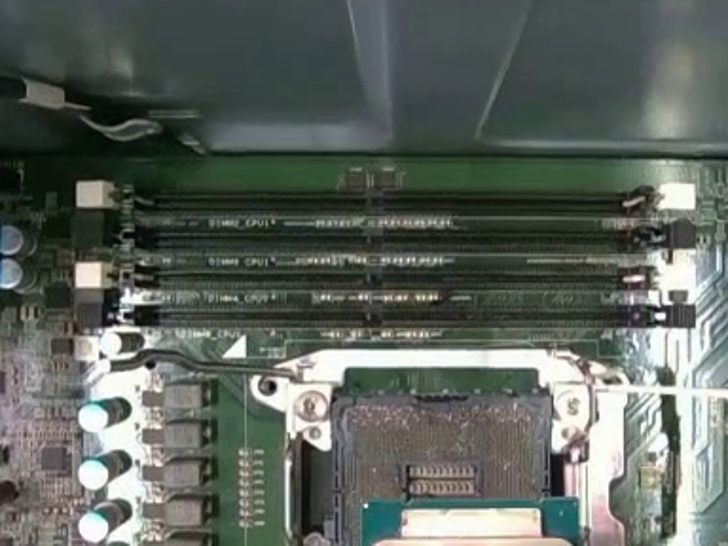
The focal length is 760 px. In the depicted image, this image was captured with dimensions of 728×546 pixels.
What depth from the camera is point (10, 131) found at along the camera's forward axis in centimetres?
19.1

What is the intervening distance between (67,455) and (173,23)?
0.130 metres

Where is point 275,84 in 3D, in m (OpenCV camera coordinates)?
(-0.018, -0.039, 0.159)

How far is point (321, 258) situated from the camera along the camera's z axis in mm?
206

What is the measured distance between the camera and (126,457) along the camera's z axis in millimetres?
207

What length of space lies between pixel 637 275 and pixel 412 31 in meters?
0.103

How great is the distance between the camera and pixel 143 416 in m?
0.208

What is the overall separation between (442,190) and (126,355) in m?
0.097

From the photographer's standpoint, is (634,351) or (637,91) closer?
(637,91)

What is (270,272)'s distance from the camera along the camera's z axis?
0.678 feet

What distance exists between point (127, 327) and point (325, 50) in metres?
0.101

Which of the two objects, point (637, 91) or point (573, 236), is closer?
point (637, 91)

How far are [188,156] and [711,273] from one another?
0.147m

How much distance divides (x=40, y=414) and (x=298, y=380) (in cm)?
7.1

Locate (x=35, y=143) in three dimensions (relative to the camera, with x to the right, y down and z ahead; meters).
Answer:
(-0.084, -0.033, 0.202)

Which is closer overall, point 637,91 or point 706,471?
point 637,91

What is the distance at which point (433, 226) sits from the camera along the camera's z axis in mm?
205

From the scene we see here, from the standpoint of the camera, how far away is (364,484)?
0.200 m

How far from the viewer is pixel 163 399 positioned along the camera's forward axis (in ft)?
0.669

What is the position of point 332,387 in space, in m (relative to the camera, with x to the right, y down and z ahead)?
(-0.008, 0.031, 0.203)

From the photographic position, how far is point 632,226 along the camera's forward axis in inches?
7.81
